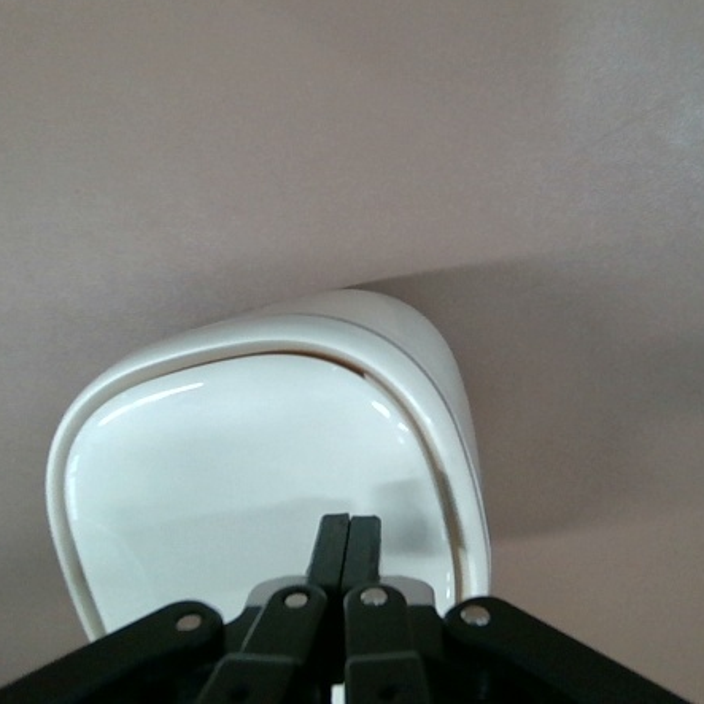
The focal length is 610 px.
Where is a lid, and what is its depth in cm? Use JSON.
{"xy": [205, 472], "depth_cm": 16.7}
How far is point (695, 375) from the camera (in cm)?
28.2
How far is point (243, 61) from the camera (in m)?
0.278
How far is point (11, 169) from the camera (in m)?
0.297
